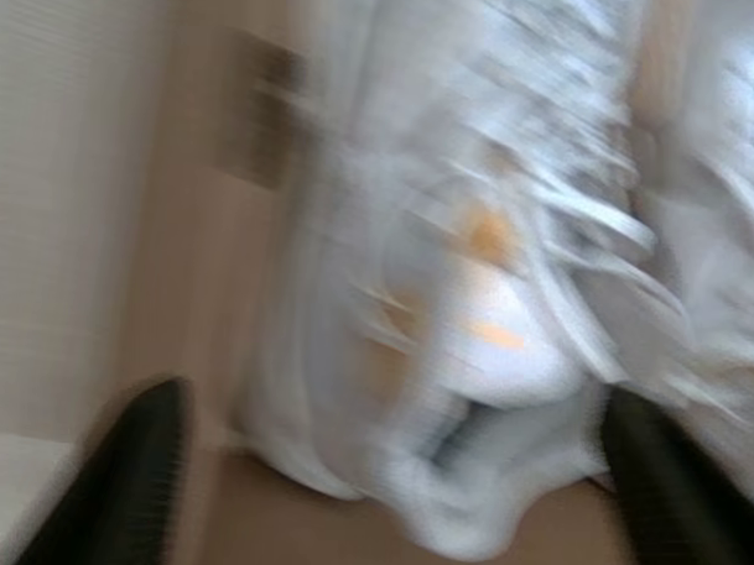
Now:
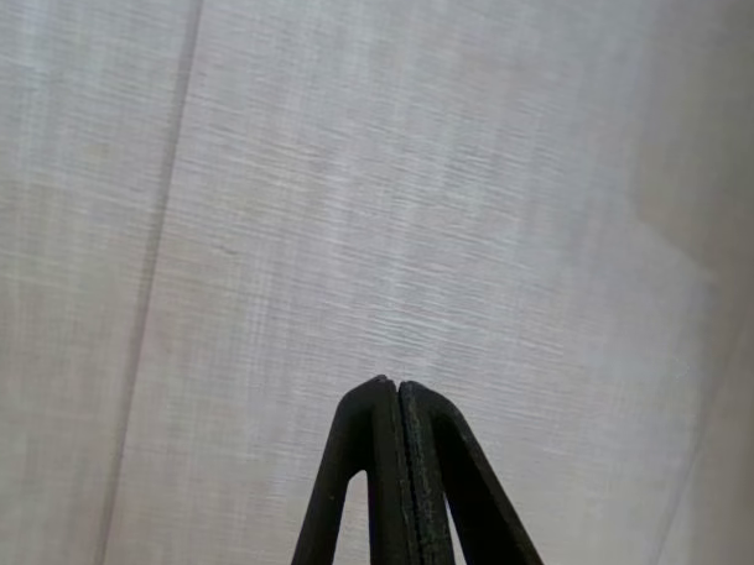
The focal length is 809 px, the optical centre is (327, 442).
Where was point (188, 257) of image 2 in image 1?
out of view
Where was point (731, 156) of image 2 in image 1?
out of view
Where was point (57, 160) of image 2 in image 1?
out of view
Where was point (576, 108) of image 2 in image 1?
out of view
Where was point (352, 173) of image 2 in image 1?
out of view
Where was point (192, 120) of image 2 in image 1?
out of view
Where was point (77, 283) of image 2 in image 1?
out of view
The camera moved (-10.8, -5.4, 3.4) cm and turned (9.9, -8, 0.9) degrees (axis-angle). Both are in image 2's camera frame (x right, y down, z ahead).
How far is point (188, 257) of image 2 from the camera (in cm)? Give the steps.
Same point in image 1: out of view, so can't triangulate
Depth ≈ 22.9 cm
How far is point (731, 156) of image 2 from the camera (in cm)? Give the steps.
Same point in image 1: out of view, so can't triangulate
Depth ≈ 27.1 cm
